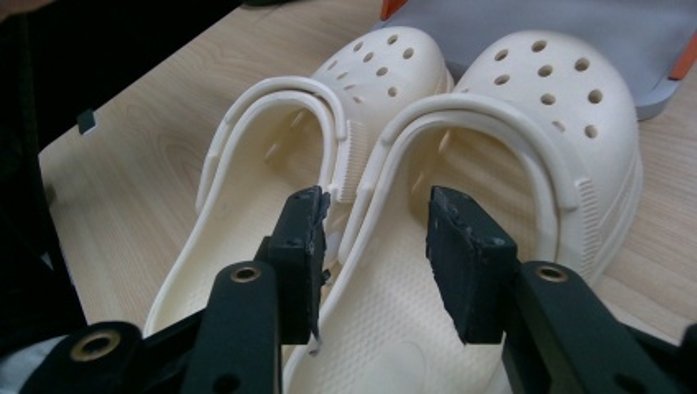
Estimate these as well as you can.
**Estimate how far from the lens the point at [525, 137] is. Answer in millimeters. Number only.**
130

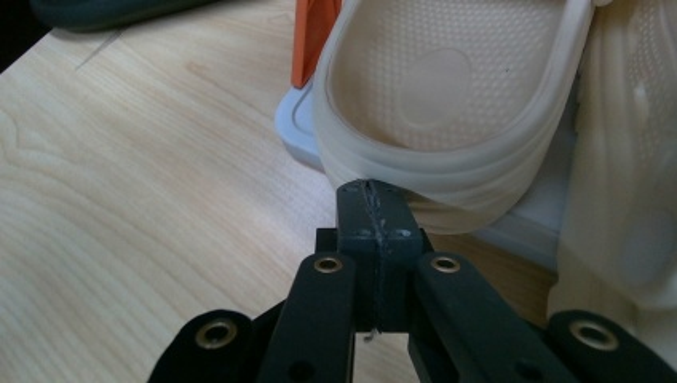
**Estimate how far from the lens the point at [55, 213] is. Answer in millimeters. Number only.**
199

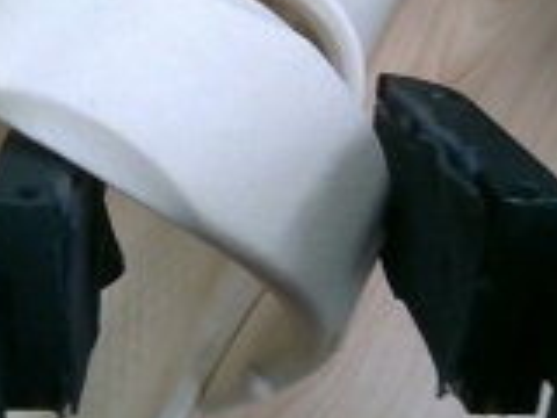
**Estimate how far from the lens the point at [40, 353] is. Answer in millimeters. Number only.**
74

